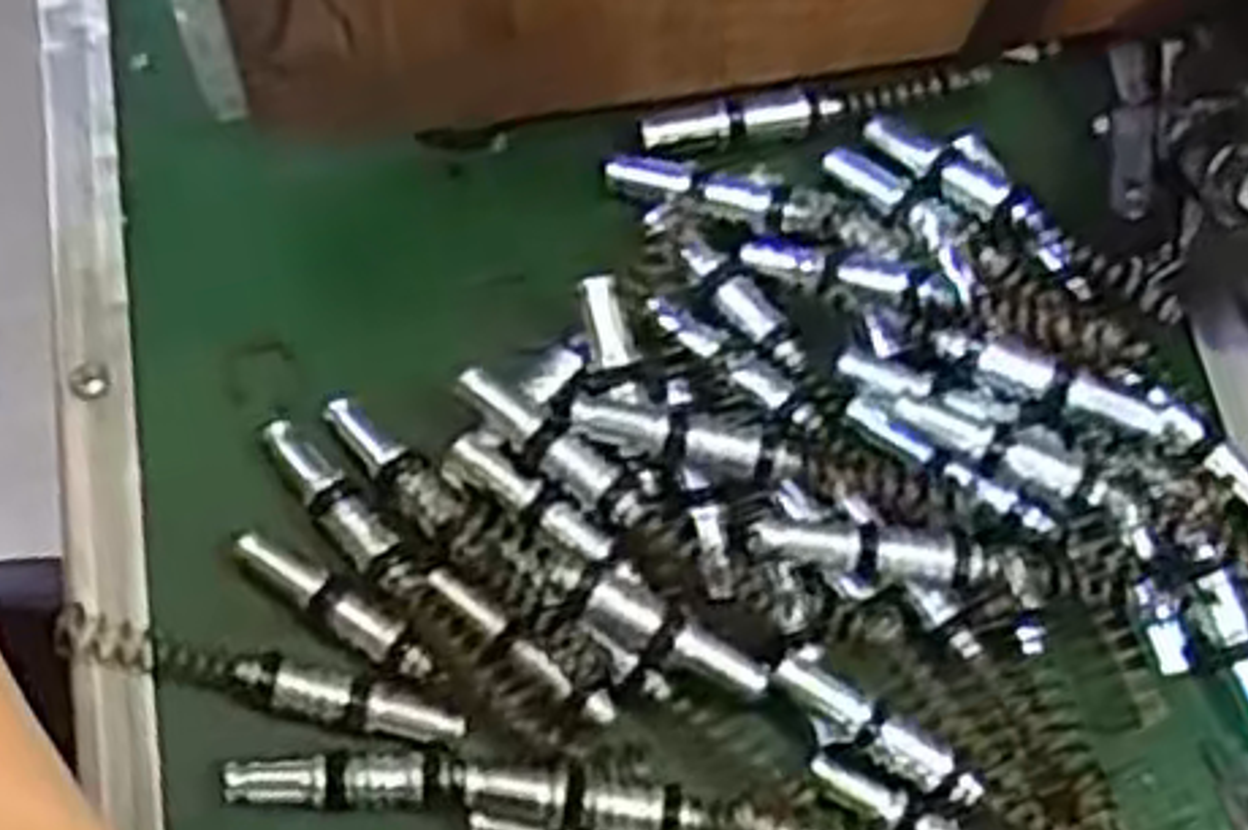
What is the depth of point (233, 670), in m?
0.320
